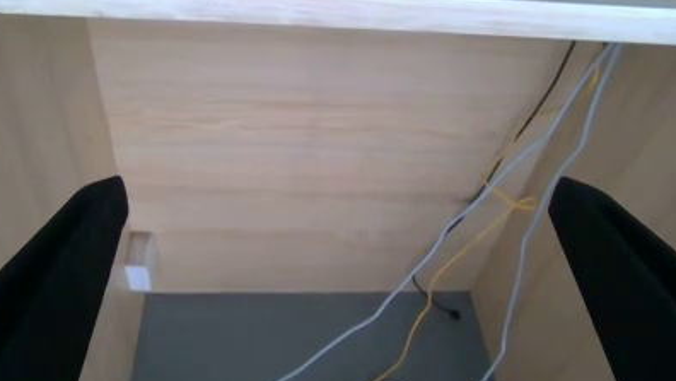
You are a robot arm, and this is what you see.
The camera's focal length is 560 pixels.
larger camera distance the point at (265, 243) or the point at (77, 74) ... point at (265, 243)
larger camera distance the point at (625, 38) or the point at (448, 105) ... point at (448, 105)
larger camera distance the point at (294, 322) or the point at (627, 263) ... point at (294, 322)
